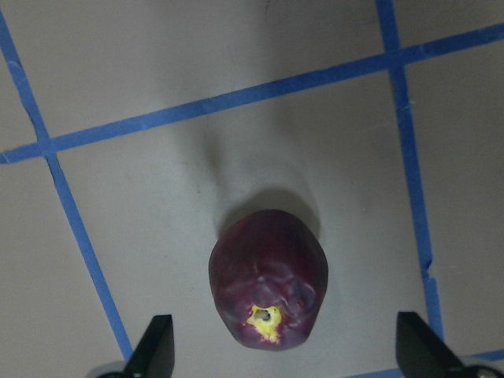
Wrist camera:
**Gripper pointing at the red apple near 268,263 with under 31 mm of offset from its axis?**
Yes.

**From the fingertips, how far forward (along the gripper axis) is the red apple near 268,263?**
Approximately 41 mm.

